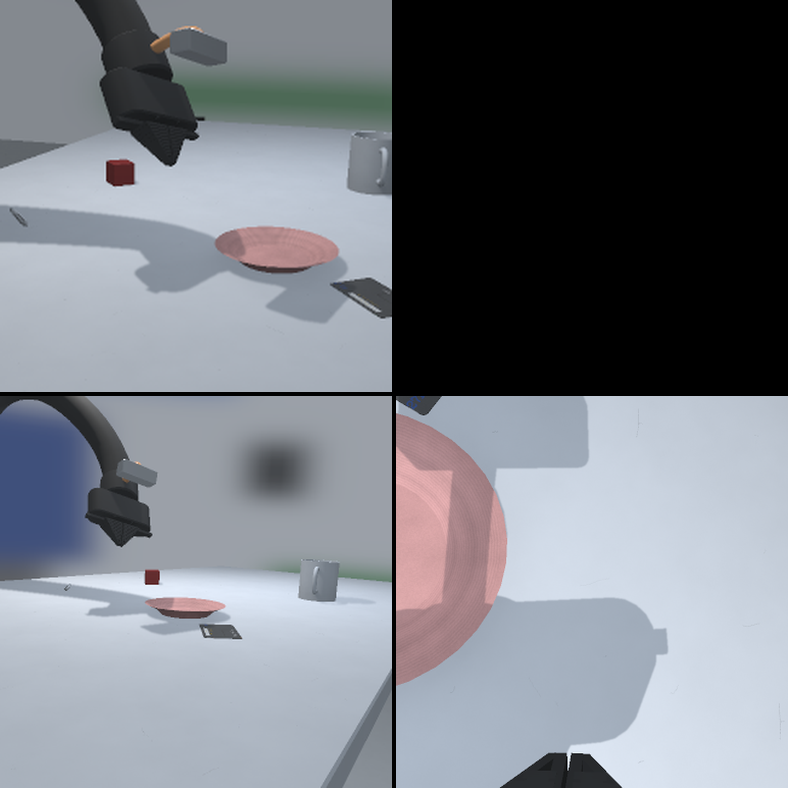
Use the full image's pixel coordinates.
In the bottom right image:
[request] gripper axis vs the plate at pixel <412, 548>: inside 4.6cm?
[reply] No.
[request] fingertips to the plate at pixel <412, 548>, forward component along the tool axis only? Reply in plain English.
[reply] 12.4cm.
